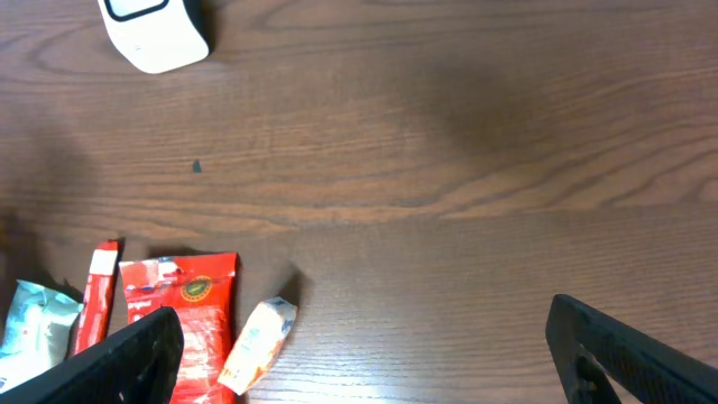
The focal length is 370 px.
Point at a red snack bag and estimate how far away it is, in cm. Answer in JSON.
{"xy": [93, 323], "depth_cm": 37.2}
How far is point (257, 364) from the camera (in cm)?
29.9
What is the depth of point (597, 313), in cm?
8.0
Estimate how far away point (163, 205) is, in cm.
39.6
